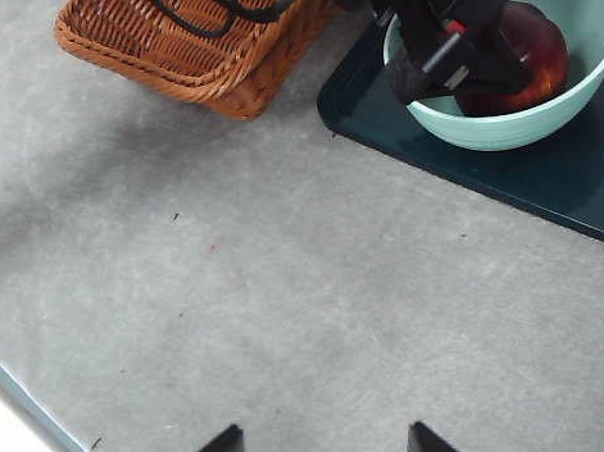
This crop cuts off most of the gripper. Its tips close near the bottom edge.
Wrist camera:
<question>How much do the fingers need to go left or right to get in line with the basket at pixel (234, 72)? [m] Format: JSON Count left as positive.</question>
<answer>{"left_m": 0.054}</answer>
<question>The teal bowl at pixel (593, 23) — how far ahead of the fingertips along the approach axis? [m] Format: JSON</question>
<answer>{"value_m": 0.236}</answer>
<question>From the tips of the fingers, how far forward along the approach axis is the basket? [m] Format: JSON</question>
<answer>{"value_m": 0.272}</answer>
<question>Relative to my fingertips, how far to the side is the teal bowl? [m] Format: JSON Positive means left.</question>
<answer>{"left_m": -0.142}</answer>
